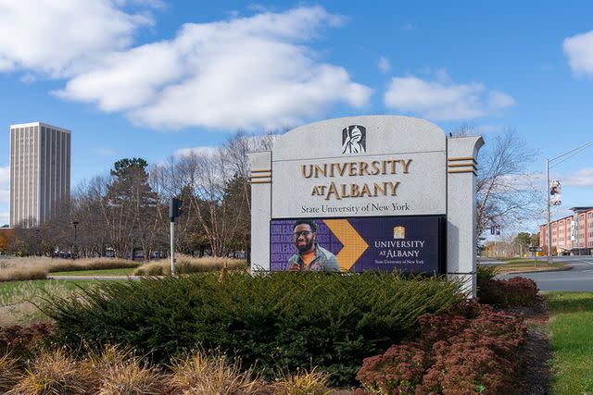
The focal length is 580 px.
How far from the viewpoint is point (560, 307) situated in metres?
14.2

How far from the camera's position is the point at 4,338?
25.2ft

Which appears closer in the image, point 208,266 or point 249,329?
point 249,329

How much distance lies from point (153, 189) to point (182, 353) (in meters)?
58.0

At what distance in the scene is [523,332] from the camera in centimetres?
796

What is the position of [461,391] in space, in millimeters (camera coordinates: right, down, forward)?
(1478, 1738, 5188)

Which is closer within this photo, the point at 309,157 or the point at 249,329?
the point at 249,329

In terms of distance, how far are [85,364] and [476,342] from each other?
4481mm

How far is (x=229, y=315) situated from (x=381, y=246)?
586cm

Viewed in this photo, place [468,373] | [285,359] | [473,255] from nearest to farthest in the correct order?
[468,373] → [285,359] → [473,255]

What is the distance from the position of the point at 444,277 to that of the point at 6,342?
796 cm

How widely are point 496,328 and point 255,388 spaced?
3.36 metres

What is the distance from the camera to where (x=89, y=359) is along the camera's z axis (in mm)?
7051

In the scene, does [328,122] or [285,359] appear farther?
[328,122]

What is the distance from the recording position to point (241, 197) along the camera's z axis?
153 feet

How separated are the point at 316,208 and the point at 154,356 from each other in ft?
21.1

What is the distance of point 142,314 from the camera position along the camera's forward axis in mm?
7512

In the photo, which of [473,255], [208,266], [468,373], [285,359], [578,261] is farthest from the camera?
[578,261]

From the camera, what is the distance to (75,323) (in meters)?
7.86

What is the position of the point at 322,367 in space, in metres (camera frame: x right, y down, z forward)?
(0.30, 1.92, 6.54)

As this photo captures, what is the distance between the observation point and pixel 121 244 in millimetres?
67188

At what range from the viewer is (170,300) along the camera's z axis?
779cm

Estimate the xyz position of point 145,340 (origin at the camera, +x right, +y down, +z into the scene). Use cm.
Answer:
(-192, 182, 735)
